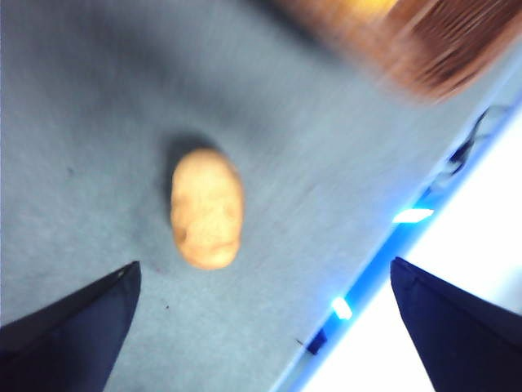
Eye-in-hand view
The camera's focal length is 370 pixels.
Where should a robot be, right or left of the blue-lit strip at pixel (383, 261), to pull it away from the side edge of the picture it's nearest?
Answer:
left
In Hebrew reading order, which of the blue-lit strip at pixel (383, 261) or the potato at pixel (205, 208) would be read last?
Answer:
the potato
